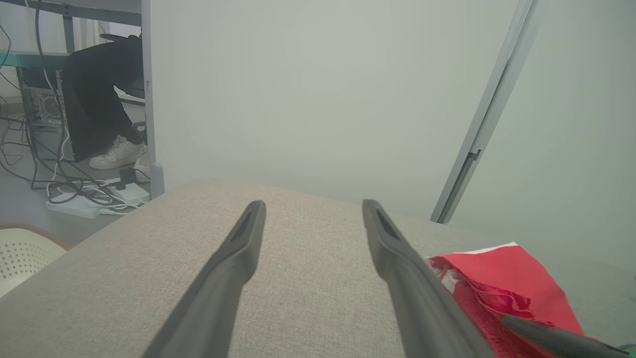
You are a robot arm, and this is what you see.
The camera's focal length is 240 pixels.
### Of the two, the point at (516, 282) and the point at (307, 157), which one is farther back?
1: the point at (516, 282) 2: the point at (307, 157)
2

### Pick the farther one: the point at (141, 230) or the point at (229, 288).
1: the point at (141, 230) 2: the point at (229, 288)
1

### I want to know how far the point at (483, 286) is from the camera.
1: 15.6 cm 2: 24.9 cm
2

### So how far away from us is the point at (292, 264) in this picture?
1: 6.3 cm 2: 2.9 cm 3: 13.8 cm 4: 30.2 cm
4

